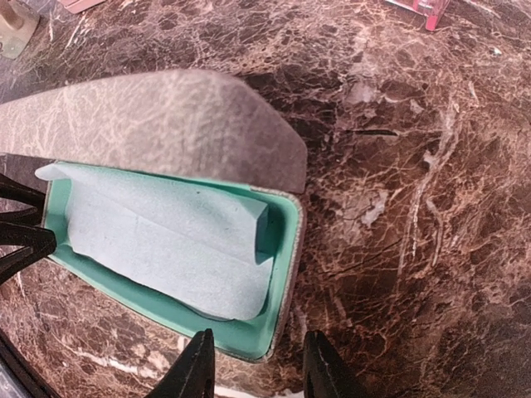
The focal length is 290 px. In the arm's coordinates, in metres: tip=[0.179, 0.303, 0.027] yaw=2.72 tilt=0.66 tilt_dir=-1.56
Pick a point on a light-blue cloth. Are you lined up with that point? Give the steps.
Light-blue cloth: at (172, 245)
Going straight down, the gripper lands at: (263, 338)
Gap right in the picture ≈ -0.046 m
Gap up in the picture ≈ 0.035 m
Picture right, in the arm's axes = (cos(yaw), sin(yaw)) = (cos(2.72), sin(2.72)) = (-0.912, 0.409)
Picture up, in the arm's axes = (-sin(yaw), cos(yaw)) = (-0.409, -0.912)
Move = gap right × picture right + gap up × picture up = -0.046 × (-0.912, 0.409) + 0.035 × (-0.409, -0.912) = (0.028, -0.051) m
Goal = tip + move = (0.179, 0.303) + (0.028, -0.051) = (0.207, 0.252) m
Distance to move = √(0.028² + (-0.051)²) = 0.058 m
Lined up (within 0.02 m)? 0.058 ≥ 0.02, so no
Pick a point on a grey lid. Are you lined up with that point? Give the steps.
Grey lid: at (196, 123)
Going straight down, the gripper lands at: (263, 338)
Gap right in the picture ≈ 0.012 m (measured in the arm's xy plane; from this camera angle, the point appears left of the landing spot)
Gap up in the picture ≈ 0.052 m
Picture right, in the arm's axes = (cos(yaw), sin(yaw)) = (cos(2.72), sin(2.72)) = (-0.912, 0.409)
Picture up, in the arm's axes = (-sin(yaw), cos(yaw)) = (-0.409, -0.912)
Move = gap right × picture right + gap up × picture up = 0.012 × (-0.912, 0.409) + 0.052 × (-0.409, -0.912) = (-0.032, -0.043) m
Goal = tip + move = (0.179, 0.303) + (-0.032, -0.043) = (0.147, 0.260) m
Distance to move = √((-0.032)² + (-0.043)²) = 0.054 m
Lined up (within 0.02 m)? 0.054 ≥ 0.02, so no
